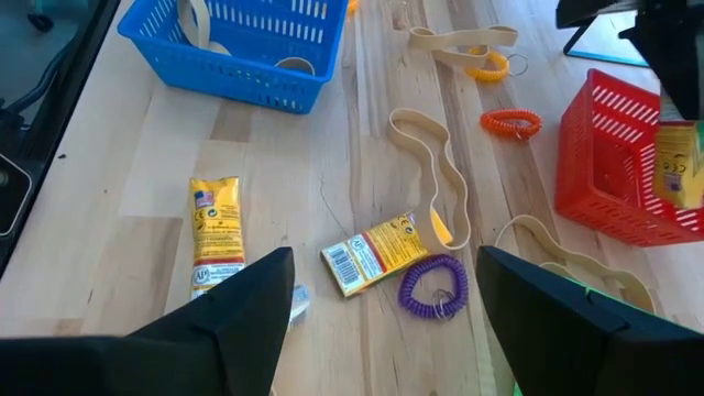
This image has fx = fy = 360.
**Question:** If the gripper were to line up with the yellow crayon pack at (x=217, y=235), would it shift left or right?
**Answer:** Left.

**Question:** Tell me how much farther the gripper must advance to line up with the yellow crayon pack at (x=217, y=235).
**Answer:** About 11.0 cm.

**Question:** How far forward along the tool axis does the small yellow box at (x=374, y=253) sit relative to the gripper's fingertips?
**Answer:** About 12.9 cm.

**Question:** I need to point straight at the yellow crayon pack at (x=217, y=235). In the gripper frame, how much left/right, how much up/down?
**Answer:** Left: 10.3 cm, down: 4.8 cm.

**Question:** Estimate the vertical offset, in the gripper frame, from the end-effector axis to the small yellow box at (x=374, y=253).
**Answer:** Down: 7.2 cm.

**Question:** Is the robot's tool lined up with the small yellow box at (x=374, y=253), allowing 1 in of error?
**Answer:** Nope.

